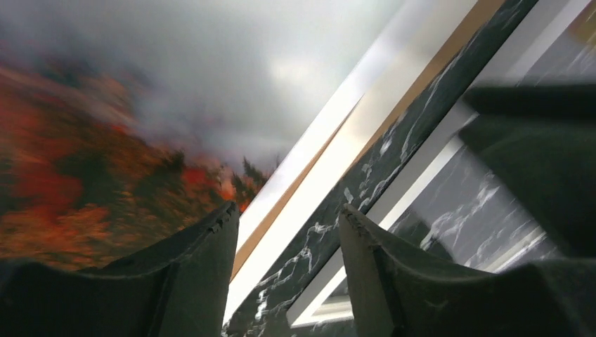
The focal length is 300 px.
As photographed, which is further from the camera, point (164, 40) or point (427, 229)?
point (427, 229)

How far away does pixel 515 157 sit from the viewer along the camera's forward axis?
0.112 meters

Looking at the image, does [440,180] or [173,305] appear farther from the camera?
[440,180]

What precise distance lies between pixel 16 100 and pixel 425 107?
0.655 feet

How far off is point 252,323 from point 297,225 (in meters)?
0.153

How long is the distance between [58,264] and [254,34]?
159 millimetres

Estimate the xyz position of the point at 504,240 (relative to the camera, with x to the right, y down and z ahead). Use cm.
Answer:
(29.4, 9.5, 41.6)

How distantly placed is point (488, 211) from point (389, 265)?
31.9 centimetres

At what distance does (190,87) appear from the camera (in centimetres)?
12.9

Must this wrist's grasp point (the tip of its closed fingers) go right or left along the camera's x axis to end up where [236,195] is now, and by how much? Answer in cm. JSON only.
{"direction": "left", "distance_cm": 3.1}

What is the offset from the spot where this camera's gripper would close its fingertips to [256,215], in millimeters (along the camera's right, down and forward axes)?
(-21, 11, 48)

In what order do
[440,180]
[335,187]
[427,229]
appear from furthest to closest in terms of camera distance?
[427,229] → [440,180] → [335,187]

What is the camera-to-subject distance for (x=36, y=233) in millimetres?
149

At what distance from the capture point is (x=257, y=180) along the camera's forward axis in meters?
0.178

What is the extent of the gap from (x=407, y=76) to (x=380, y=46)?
0.028 m

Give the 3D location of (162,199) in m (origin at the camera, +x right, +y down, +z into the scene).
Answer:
(-0.070, 0.015, 0.162)

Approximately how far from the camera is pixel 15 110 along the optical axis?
112 millimetres

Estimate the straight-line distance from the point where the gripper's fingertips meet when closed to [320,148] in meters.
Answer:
0.047

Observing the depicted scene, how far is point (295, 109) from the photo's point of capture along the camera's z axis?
0.155m

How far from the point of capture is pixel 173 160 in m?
0.149

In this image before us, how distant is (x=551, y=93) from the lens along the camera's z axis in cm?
12.9

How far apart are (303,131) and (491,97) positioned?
9.2 cm

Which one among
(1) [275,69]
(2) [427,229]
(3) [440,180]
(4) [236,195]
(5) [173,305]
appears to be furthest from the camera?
(2) [427,229]

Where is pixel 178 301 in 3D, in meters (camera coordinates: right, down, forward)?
(-0.027, 0.031, 0.072)

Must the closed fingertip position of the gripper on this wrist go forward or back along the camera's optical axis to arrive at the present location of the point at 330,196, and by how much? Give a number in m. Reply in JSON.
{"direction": "forward", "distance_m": 0.064}

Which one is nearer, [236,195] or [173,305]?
[173,305]

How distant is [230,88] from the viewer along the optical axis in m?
0.136
